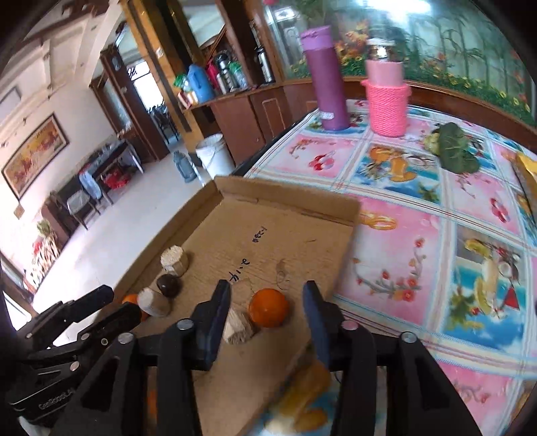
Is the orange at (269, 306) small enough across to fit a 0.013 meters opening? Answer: No.
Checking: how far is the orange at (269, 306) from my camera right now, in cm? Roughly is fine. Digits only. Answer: 14
